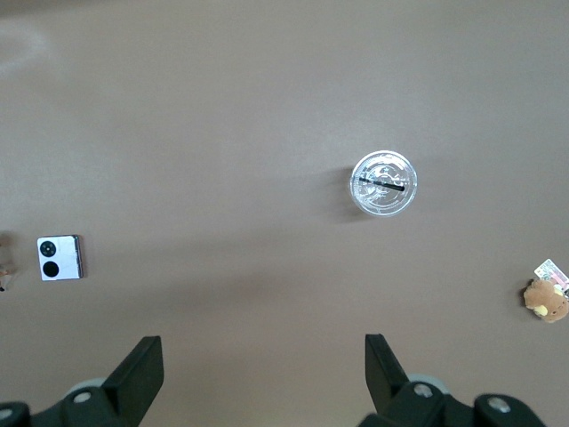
As the crow flies, the surface at (x=454, y=408) to the phone at pixel (x=59, y=257) is 74.1 centimeters.
As the crow flies, the surface at (x=385, y=100) to the surface at (x=101, y=264) is 62.6 centimeters.
As the crow flies, the surface at (x=548, y=251) to the surface at (x=24, y=219) is 101.1 centimeters.
As the crow flies, the surface at (x=179, y=257) to the surface at (x=115, y=323) is 19.2 centimeters.
Along the camera's viewing axis, the phone at pixel (x=59, y=257) is 65.8 centimeters out.
The z-distance from the camera to the surface at (x=24, y=219) is 66.9 centimeters.
Measured from the camera, the surface at (x=385, y=100) is 62.5 centimeters away.
